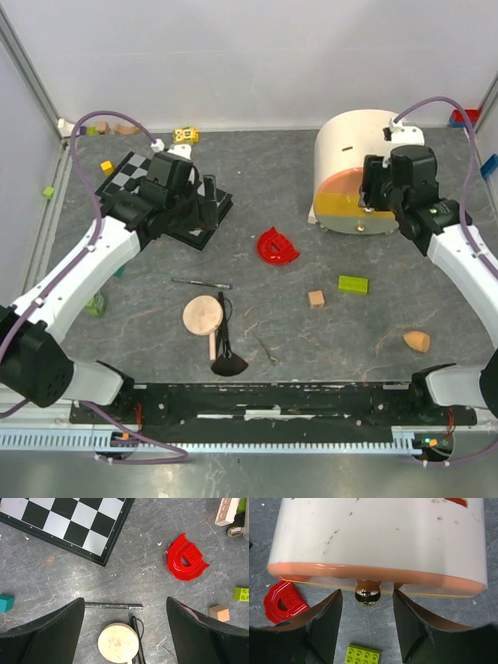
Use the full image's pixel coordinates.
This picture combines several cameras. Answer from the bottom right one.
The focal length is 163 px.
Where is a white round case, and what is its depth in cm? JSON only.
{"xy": [379, 529], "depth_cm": 10.1}
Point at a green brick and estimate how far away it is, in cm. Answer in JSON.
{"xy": [362, 655], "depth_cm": 31.4}
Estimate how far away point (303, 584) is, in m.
0.36
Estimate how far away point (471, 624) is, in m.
0.32
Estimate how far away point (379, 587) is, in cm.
14.2
